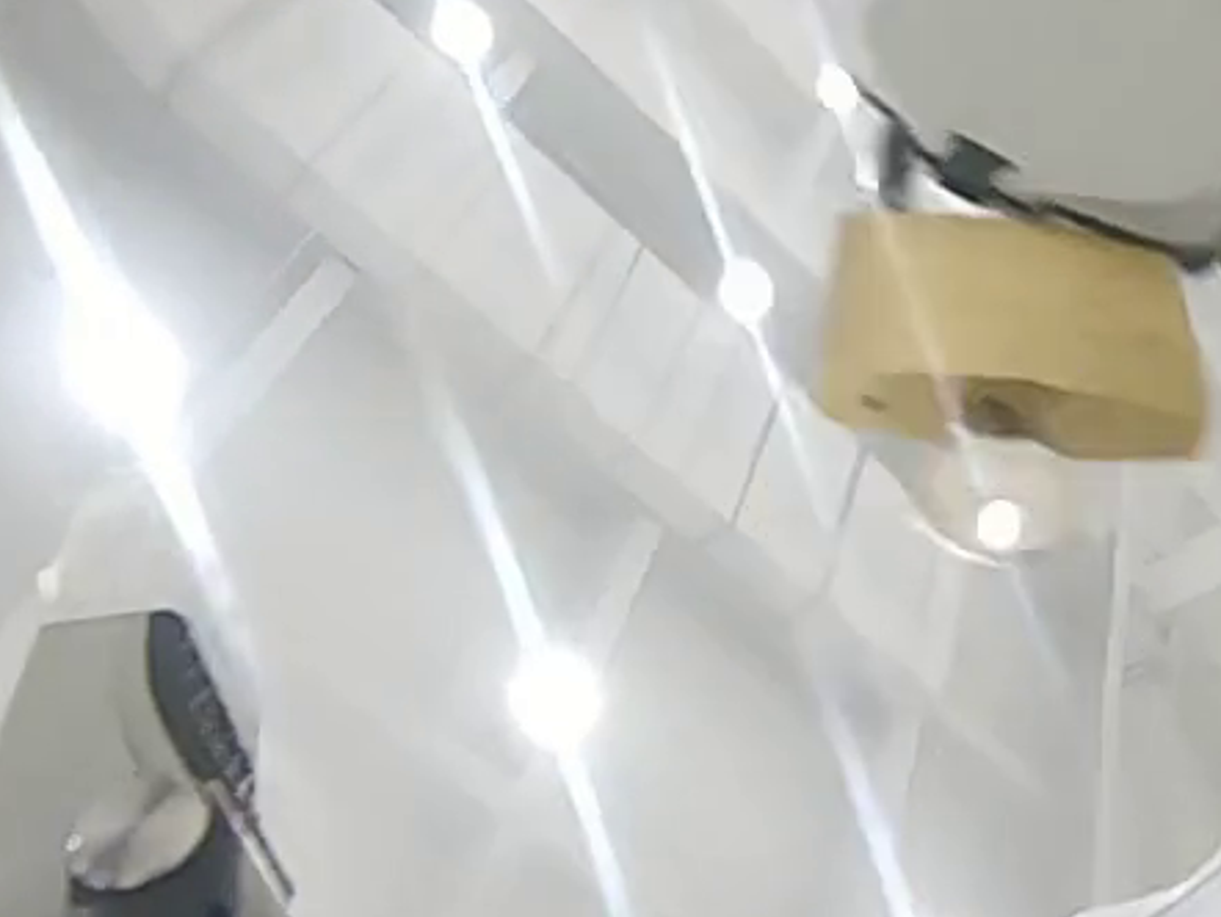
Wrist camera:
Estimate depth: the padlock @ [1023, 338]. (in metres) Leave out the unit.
0.154
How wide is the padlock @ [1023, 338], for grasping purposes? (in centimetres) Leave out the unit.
2.8
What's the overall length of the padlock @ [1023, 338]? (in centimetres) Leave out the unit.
4.6
